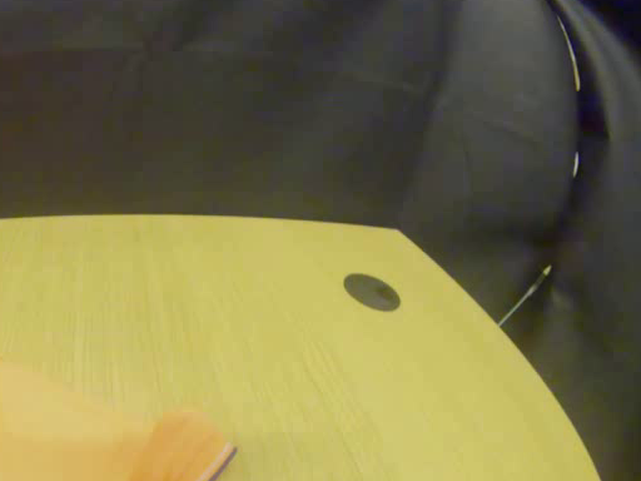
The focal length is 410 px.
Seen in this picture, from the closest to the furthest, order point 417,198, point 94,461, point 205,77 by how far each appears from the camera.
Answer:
point 94,461 → point 205,77 → point 417,198

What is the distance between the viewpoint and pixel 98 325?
212 mm

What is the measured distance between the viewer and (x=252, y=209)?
0.438 meters

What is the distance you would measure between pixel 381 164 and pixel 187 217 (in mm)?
245

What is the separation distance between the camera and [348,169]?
0.469 metres

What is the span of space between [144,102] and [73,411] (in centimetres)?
31.1

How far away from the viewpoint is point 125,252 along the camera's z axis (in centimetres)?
30.1

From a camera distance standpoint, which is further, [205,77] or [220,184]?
[220,184]

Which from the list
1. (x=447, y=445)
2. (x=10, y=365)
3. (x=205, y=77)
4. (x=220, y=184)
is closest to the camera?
(x=10, y=365)

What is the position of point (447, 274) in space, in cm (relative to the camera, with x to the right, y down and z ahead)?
(13.9, 3.2, 41.7)

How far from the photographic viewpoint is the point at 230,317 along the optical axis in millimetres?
254

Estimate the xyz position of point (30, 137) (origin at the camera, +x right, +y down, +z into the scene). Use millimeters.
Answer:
(-246, -126, 290)

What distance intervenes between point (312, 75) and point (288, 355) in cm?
32.4

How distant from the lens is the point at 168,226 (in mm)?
363

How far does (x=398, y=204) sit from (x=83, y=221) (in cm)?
37.5

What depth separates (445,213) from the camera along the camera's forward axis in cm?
52.4

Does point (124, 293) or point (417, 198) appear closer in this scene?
point (124, 293)

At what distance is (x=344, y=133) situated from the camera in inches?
17.63

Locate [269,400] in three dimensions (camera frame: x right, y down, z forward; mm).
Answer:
(-23, 93, 193)

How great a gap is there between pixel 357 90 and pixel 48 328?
0.408 m

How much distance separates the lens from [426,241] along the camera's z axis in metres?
0.537

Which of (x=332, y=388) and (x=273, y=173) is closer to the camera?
(x=332, y=388)

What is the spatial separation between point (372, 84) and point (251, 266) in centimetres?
28.7
